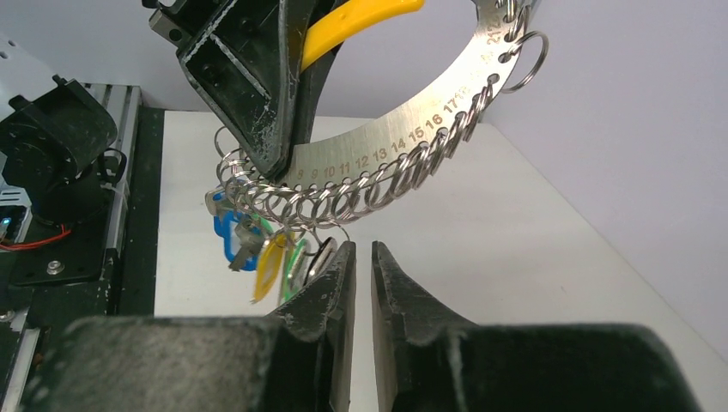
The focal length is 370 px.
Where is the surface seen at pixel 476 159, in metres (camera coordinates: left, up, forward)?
(-0.223, 0.096, 0.751)

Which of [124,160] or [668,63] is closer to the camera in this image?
[124,160]

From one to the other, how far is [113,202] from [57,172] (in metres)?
0.109

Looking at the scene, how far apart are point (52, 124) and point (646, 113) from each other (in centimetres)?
76.2

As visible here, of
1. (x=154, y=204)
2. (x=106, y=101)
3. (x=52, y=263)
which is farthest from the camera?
(x=106, y=101)

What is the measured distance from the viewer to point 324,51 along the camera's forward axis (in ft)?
0.574

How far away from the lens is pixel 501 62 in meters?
0.122

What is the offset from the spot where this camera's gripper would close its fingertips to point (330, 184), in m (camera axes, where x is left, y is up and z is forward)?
(0.013, 0.026, -0.003)

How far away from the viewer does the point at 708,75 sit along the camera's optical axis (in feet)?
1.650

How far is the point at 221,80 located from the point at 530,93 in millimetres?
740

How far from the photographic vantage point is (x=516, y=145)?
817mm

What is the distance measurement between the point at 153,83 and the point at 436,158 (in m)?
0.680

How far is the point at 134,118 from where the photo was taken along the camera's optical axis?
0.575m

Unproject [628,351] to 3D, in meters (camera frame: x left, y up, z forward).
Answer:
(-0.023, -0.013, 0.032)

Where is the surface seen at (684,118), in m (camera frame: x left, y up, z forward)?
(-0.460, 0.128, 0.530)

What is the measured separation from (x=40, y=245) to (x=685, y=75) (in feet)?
2.752

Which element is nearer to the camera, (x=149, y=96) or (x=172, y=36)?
(x=172, y=36)

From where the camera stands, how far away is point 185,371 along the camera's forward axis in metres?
0.031

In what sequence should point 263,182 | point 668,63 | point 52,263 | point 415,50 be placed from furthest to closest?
point 415,50 → point 668,63 → point 52,263 → point 263,182

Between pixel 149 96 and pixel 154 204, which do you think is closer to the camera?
pixel 154 204

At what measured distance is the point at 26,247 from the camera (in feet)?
1.213

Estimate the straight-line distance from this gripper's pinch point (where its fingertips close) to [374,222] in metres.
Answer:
0.392

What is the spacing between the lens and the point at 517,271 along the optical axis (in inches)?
21.31

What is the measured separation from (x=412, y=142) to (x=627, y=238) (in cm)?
64.1

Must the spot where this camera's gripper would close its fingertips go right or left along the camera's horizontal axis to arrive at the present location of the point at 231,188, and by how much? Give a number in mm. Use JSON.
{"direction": "left", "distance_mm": 63}

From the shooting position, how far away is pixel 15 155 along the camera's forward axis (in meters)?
0.320

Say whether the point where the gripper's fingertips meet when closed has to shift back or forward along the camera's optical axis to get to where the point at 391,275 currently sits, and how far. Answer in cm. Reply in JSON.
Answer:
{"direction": "back", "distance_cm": 4.4}
